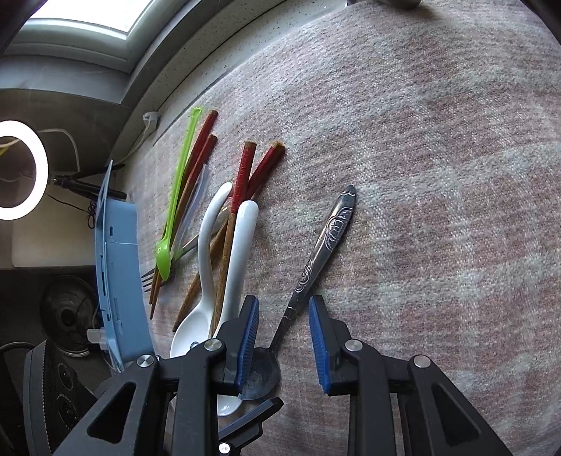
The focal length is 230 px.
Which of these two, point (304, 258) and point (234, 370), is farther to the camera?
point (304, 258)

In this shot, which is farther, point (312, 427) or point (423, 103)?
point (312, 427)

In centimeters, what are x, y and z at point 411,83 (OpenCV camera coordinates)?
(6.5, -7.4, 8.3)

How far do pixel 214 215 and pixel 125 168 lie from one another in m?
0.49

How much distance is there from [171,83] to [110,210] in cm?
26.3

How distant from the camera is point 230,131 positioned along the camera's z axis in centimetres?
16.1

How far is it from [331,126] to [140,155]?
0.44 metres

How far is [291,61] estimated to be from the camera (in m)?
0.13

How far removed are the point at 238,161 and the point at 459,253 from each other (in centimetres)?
14.2

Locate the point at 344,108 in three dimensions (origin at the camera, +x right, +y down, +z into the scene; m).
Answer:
(0.034, -0.064, 0.106)

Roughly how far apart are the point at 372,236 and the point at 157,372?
4.00 inches

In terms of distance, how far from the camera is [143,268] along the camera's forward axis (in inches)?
9.92

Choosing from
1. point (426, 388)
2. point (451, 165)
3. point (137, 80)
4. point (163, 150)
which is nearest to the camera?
point (426, 388)

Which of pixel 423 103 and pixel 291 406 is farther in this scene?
pixel 291 406

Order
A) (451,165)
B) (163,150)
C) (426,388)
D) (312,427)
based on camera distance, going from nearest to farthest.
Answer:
1. (426,388)
2. (451,165)
3. (312,427)
4. (163,150)

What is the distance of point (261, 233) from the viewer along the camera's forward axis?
0.14 metres

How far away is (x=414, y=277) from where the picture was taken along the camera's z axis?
0.269 feet

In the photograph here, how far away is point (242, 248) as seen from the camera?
0.370 feet

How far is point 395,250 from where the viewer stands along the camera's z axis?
0.09 m

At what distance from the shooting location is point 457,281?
70 millimetres

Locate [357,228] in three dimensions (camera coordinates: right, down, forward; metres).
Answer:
(0.035, 0.000, 0.100)

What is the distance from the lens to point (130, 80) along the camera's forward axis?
30.0 cm
